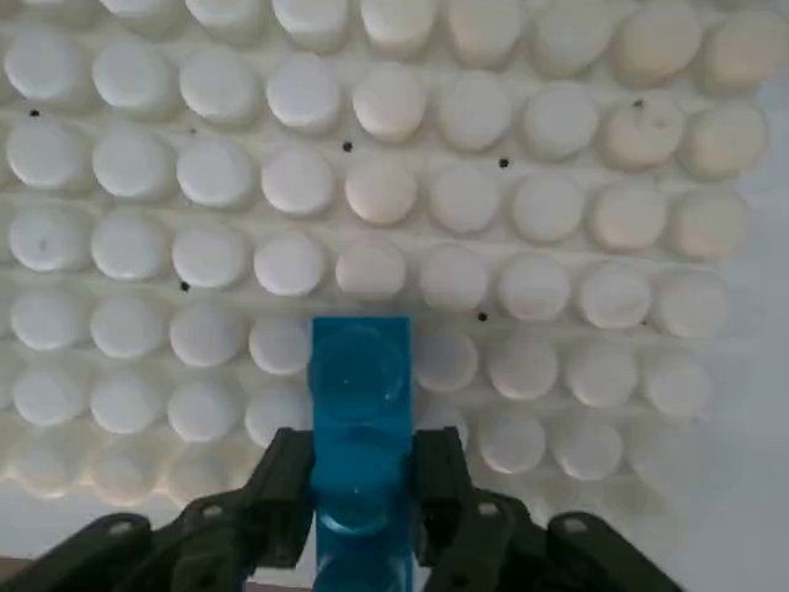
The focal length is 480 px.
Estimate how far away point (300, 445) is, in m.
0.131
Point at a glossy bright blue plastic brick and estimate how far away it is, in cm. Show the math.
Position in the image: (360, 419)
Opposite edges: (314, 454), (410, 453)
Size in pixels = √((410 - 314)² + (454 - 453)²) = 96 px
True size ≈ 2.6 cm
Distance from the camera = focal length · true size / size in pixels = 480 · 2.6 / 96 = 13.0 cm
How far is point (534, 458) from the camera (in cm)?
19.5
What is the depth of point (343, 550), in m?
0.123
